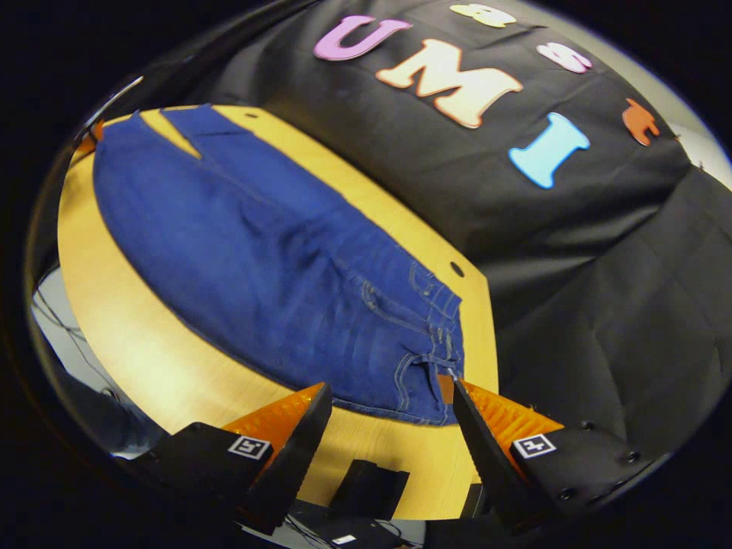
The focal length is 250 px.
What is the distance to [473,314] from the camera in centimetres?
53.9

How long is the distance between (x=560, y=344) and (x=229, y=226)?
37.25 inches

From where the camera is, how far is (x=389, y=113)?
1.792 ft

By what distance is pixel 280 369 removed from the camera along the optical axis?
0.711 ft

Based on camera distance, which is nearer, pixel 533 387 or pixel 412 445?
pixel 412 445

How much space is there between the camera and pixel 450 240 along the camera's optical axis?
0.761m

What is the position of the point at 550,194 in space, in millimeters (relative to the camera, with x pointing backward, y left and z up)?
(-525, -525, 273)

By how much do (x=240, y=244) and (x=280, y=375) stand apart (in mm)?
187

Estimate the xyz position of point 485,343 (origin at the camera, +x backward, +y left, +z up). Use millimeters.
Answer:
(-480, -265, -177)

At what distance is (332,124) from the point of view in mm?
627

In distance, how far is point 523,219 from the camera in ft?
2.022

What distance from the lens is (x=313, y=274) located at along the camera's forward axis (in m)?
0.330

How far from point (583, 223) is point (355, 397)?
84.4 centimetres

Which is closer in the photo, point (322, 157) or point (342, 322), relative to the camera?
point (342, 322)

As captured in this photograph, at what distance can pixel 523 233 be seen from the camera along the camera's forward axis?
652 millimetres

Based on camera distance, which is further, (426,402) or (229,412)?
(426,402)

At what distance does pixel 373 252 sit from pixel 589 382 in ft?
2.499

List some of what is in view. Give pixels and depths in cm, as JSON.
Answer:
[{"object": "waist", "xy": [440, 335], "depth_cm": 39.4}]
